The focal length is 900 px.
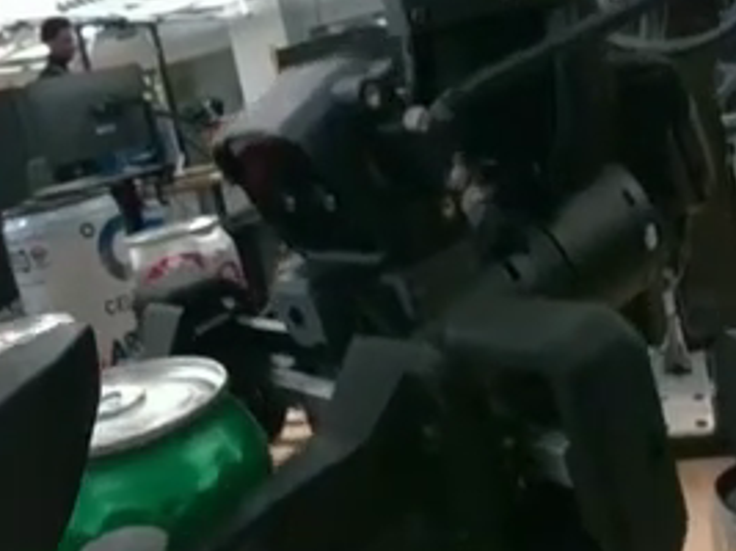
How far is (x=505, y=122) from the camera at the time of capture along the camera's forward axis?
26.3 cm

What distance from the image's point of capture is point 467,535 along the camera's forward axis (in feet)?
0.632

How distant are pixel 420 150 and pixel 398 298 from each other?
0.038m

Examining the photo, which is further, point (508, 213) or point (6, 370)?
point (508, 213)

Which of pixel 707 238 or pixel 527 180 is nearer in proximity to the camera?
pixel 527 180

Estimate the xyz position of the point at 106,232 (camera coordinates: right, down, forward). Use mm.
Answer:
(-129, -21, 434)

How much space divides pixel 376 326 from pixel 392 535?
0.200 feet

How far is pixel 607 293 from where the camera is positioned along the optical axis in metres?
0.274

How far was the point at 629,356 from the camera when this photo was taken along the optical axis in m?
0.172

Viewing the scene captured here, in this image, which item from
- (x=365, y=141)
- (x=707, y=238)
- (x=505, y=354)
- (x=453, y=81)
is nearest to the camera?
(x=505, y=354)

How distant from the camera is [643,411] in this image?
17.5 cm

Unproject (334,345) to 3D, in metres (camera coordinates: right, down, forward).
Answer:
(-0.009, 0.019, 0.246)

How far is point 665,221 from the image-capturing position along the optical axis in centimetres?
32.2

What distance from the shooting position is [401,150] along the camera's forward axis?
8.78 inches

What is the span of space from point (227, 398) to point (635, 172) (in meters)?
0.178

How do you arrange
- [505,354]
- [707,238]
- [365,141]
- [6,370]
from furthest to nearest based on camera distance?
[707,238], [365,141], [505,354], [6,370]

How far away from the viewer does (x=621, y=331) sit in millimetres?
173

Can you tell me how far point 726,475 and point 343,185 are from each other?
0.253 meters

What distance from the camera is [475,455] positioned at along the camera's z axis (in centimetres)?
18.4

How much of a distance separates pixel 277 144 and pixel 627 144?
5.39 inches

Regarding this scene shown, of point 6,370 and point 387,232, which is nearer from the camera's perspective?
point 6,370

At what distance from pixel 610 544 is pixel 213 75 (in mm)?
5309

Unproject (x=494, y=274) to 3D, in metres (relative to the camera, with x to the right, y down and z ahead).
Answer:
(0.035, -0.001, 0.249)
